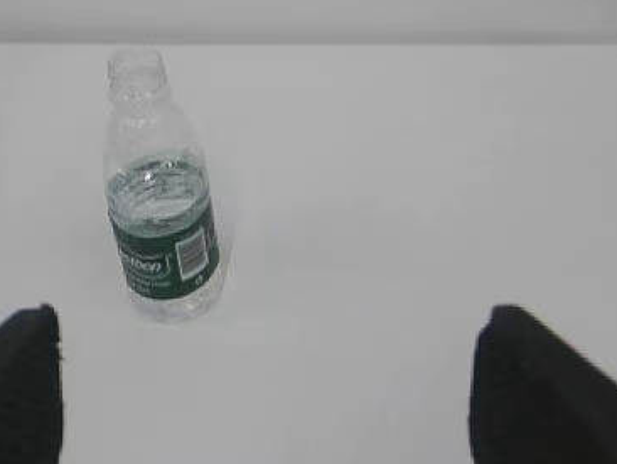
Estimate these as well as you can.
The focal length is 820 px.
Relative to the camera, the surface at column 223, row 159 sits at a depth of 25 inches.
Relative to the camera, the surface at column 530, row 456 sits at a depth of 4 inches.
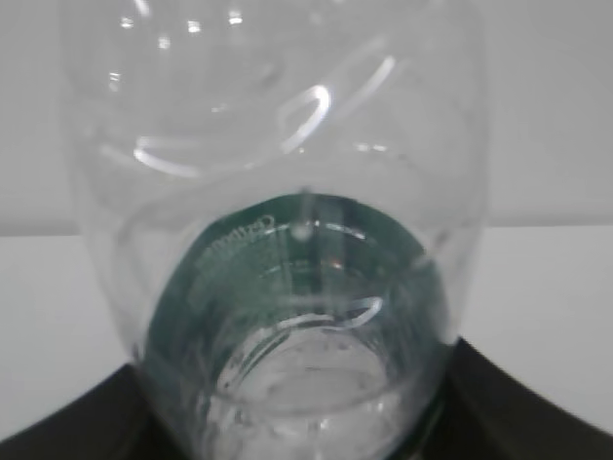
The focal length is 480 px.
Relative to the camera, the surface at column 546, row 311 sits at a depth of 12 inches.
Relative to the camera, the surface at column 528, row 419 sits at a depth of 3 inches.
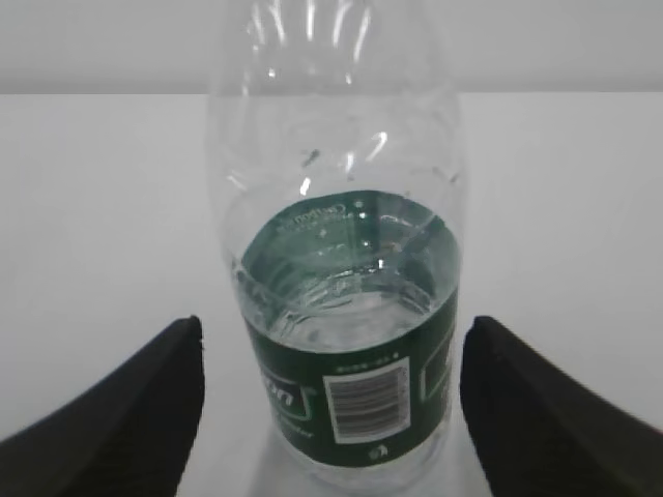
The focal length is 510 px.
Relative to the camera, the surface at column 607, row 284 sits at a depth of 9 inches.
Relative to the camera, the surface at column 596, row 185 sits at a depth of 11 inches.
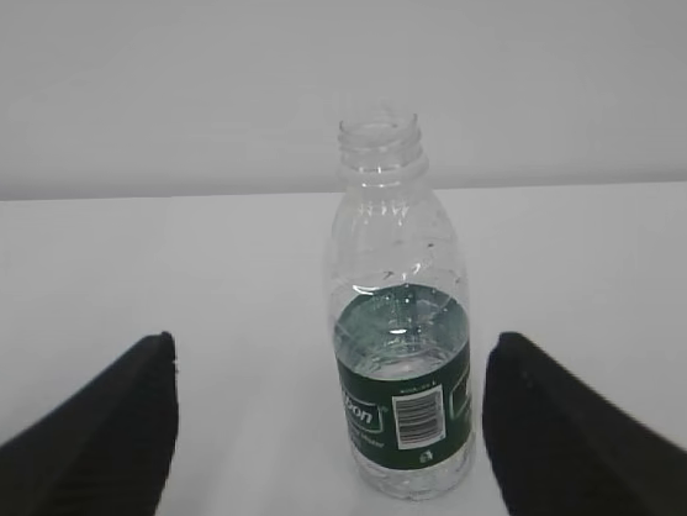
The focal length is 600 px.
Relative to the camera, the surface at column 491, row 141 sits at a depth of 20 inches.
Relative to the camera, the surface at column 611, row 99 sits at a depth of 19 inches.
